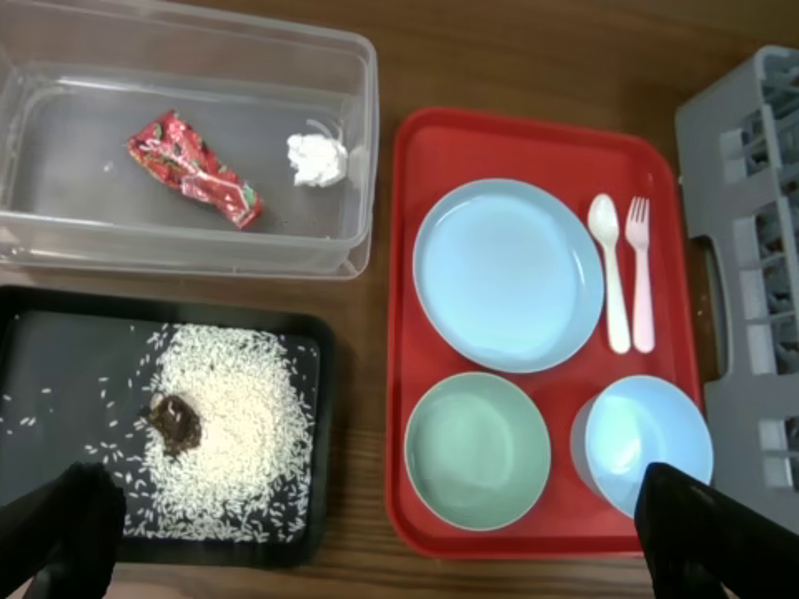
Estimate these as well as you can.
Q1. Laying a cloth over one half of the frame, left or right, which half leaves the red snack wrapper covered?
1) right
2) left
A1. 2

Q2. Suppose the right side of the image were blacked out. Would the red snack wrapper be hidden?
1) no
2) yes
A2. 1

